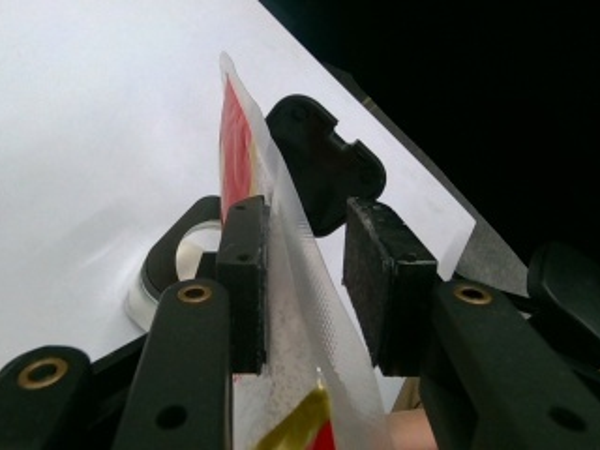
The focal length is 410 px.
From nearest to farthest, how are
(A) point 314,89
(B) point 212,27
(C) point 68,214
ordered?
(C) point 68,214 → (B) point 212,27 → (A) point 314,89

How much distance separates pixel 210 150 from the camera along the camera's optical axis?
0.352m

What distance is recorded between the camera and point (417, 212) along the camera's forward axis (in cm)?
45.0

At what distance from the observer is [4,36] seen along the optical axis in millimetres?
297

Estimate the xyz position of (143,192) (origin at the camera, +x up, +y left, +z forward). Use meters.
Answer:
(0.026, 0.122, 0.306)

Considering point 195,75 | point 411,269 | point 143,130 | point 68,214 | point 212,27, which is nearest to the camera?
point 411,269

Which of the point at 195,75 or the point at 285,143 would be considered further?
the point at 195,75

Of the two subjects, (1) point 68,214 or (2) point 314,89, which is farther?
(2) point 314,89

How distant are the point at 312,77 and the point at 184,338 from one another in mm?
437

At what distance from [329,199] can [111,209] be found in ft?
0.546

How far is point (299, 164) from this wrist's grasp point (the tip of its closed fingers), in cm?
11.7

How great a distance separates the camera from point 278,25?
465 millimetres

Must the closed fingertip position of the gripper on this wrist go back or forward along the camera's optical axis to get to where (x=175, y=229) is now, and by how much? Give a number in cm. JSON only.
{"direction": "forward", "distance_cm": 10.8}

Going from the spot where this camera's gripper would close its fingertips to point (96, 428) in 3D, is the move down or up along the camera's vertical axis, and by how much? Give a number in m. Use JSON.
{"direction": "down", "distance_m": 0.024}

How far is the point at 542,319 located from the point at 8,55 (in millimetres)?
502

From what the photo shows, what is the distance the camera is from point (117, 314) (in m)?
0.263

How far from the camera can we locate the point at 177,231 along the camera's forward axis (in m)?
0.221

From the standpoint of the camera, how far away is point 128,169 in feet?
1.008

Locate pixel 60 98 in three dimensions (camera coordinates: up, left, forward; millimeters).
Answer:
(99, 187, 301)

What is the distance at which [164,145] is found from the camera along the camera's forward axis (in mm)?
332

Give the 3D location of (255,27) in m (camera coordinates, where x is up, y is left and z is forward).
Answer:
(0.220, 0.049, 0.446)

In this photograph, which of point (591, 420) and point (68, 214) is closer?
point (591, 420)

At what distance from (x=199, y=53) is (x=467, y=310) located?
0.388m

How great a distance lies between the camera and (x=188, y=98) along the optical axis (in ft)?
1.189

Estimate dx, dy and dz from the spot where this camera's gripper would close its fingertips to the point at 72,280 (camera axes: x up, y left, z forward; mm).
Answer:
(-30, 152, 144)

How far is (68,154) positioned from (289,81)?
0.793 ft

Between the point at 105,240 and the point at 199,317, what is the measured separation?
0.800ft
